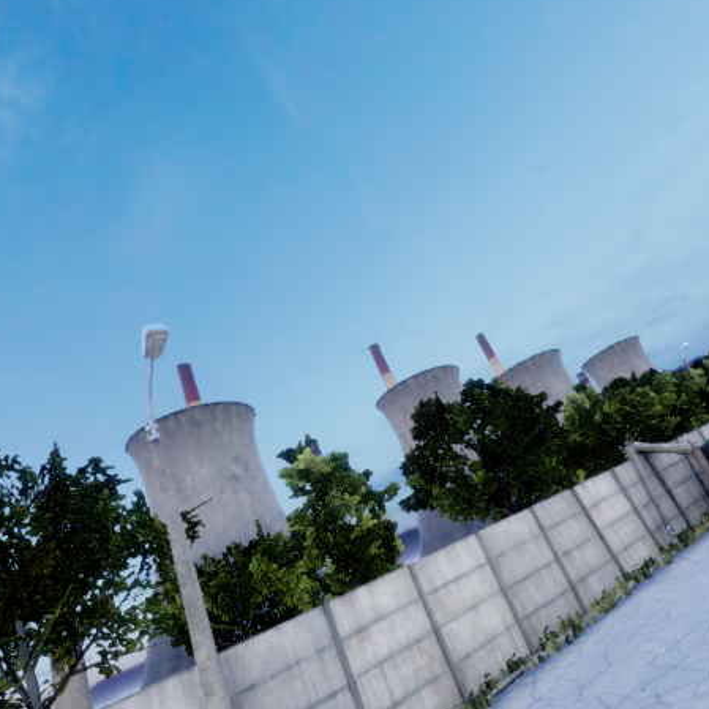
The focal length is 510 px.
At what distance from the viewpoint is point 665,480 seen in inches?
880

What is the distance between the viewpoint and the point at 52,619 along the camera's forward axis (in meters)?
12.1

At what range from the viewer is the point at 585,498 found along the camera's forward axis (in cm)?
1980

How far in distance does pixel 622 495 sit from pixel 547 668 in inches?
402

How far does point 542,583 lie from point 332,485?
7.70 m

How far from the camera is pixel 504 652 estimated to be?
14.7m

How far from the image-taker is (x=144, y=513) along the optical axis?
14782mm

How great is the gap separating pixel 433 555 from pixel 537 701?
15.6 feet

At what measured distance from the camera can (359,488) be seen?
56.2 ft

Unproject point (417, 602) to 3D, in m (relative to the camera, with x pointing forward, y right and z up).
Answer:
(14.37, 1.84, -7.07)

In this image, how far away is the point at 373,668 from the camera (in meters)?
12.9

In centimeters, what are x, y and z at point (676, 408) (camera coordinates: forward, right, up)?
(2858, 1903, -327)

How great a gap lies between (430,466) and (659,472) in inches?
429

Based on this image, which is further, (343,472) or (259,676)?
(343,472)

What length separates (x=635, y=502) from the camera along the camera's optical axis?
68.4 feet

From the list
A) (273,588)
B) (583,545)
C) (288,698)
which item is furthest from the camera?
(583,545)

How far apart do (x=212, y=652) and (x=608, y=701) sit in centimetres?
780

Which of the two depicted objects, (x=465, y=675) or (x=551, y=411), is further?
(x=551, y=411)

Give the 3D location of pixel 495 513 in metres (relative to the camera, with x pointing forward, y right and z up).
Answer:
(25.83, 7.34, -8.32)

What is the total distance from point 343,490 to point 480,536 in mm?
4810

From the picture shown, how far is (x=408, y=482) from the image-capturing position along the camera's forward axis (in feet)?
73.5

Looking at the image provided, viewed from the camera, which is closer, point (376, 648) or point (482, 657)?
point (376, 648)

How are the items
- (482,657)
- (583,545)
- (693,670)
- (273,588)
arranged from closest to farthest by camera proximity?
(693,670) → (482,657) → (273,588) → (583,545)
